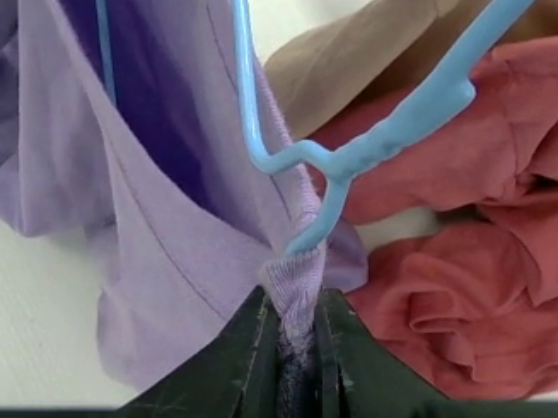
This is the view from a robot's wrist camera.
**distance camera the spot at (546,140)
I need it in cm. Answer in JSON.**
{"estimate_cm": 36.2}

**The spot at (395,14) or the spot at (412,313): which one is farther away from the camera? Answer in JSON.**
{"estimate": "spot at (412,313)"}

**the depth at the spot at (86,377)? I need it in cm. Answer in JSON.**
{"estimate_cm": 45.3}

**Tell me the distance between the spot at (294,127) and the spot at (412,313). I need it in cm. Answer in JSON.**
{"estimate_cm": 17.8}

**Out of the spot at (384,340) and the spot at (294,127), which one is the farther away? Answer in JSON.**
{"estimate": "spot at (384,340)"}

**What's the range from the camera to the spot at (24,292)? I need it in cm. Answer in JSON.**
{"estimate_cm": 45.6}

